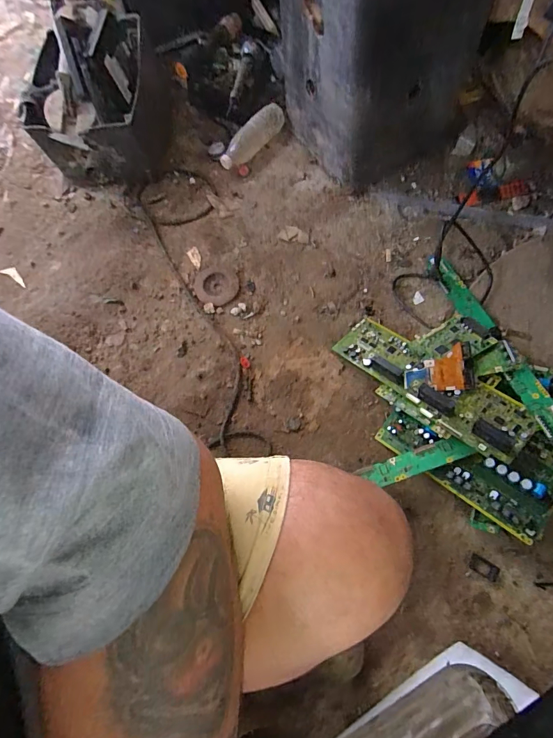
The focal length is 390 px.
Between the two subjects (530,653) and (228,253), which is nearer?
(530,653)

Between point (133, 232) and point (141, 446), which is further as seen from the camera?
point (133, 232)

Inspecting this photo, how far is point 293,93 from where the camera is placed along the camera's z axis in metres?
0.90

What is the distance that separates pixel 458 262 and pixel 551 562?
0.61 meters

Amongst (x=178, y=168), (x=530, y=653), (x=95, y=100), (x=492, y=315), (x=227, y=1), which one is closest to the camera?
(x=530, y=653)

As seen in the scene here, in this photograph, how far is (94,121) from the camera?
0.83 meters

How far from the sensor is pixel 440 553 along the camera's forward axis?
628 millimetres

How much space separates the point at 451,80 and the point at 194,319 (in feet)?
2.37

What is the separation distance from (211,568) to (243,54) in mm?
1188

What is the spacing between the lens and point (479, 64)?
0.77 m

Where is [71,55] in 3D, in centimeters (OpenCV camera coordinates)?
(-37.7, -58.3, 78.0)

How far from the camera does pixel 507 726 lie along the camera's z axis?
0.29 metres

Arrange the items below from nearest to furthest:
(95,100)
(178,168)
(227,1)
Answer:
(95,100) < (178,168) < (227,1)

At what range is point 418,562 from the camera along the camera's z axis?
62.5cm

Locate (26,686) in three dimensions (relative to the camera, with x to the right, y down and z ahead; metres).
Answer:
(-0.149, 0.192, 0.237)

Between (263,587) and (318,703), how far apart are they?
0.50 m

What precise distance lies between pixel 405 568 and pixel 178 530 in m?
0.14

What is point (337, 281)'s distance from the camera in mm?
837

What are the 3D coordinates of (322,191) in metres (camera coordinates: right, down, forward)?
(0.113, -0.416, 0.922)

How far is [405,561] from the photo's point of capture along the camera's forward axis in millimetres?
225

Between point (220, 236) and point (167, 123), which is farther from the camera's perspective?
point (167, 123)

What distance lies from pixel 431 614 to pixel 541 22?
1.02 m

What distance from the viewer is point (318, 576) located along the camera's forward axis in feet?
0.67
